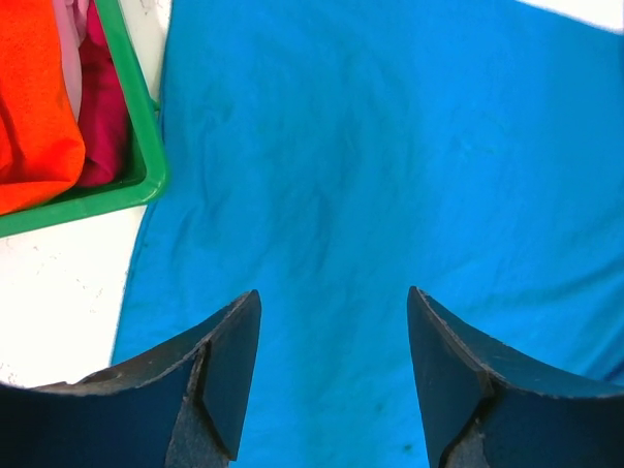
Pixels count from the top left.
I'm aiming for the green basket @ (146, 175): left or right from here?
left

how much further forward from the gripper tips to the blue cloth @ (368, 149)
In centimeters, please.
17.5 cm

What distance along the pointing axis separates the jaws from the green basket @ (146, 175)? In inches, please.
4.0 in

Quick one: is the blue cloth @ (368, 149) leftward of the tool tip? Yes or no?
no

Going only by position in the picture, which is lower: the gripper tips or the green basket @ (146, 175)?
the gripper tips

